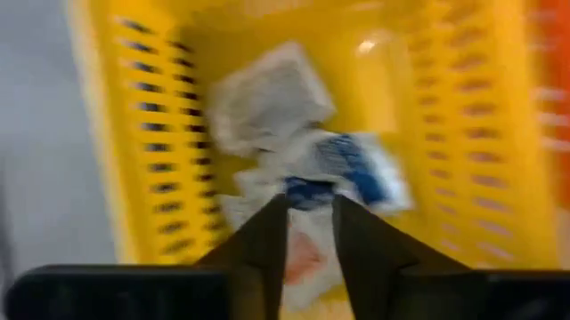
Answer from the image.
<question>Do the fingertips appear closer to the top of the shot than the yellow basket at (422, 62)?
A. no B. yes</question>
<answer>A</answer>
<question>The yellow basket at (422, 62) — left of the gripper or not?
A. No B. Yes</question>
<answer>A</answer>
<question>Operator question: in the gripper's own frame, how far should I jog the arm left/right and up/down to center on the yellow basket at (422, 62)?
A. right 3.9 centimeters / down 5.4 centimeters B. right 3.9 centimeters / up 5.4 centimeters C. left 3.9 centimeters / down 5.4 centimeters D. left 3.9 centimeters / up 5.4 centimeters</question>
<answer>B</answer>
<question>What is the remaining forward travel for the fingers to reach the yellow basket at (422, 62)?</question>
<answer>1.3 centimeters</answer>
